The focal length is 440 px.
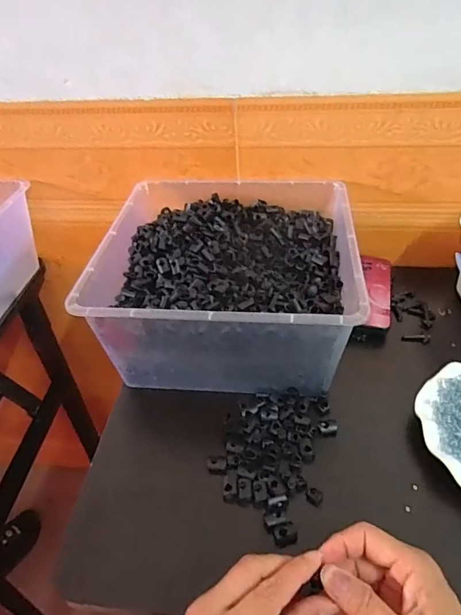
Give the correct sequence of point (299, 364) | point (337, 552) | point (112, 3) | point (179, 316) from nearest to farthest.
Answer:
point (337, 552) < point (179, 316) < point (299, 364) < point (112, 3)

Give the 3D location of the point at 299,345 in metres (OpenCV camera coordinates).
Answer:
(0.071, 0.039, 0.449)

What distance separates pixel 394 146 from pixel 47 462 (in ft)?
3.464

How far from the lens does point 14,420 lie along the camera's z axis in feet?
3.925

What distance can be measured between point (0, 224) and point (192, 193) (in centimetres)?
28.0

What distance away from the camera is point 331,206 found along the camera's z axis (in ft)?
2.003

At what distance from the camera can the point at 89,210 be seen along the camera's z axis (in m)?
0.690

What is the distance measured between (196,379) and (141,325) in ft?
0.324

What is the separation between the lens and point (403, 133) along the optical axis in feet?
1.843

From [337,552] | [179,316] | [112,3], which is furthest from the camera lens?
[112,3]

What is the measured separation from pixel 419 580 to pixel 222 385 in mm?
275

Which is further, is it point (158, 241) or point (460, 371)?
point (158, 241)

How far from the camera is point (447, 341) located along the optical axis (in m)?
0.561

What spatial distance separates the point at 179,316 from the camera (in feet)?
1.394

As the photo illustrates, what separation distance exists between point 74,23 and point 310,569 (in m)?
0.658

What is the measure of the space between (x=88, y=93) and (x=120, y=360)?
1.218 ft

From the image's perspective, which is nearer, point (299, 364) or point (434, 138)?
point (299, 364)

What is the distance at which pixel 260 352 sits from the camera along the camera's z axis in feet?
1.515

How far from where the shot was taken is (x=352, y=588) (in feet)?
0.943

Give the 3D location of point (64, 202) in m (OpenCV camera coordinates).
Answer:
(-0.262, -0.165, 0.687)

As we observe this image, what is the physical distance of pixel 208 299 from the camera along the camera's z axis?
19.47 inches

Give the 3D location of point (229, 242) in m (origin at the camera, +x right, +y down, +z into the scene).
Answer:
(-0.001, -0.085, 0.574)
